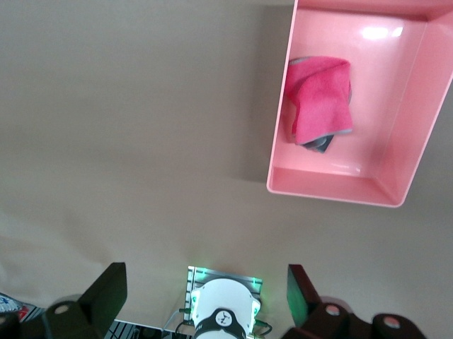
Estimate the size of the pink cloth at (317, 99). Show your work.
Physical size ~ 14.3 cm
Opposite edges: (316, 56), (319, 137)
Apparent size = sqrt((319 - 316)**2 + (137 - 56)**2) = 81 px
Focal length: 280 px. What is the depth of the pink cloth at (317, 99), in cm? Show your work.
Distance from the camera = focal length * physical size / apparent size = 280 * 14.3 / 81 = 49.4 cm
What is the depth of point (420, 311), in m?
0.689
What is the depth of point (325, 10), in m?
0.457
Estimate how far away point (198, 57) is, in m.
0.507
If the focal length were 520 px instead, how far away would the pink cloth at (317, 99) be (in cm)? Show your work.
Distance from the camera = focal length * physical size / apparent size = 520 * 14.3 / 81 = 91.8 cm
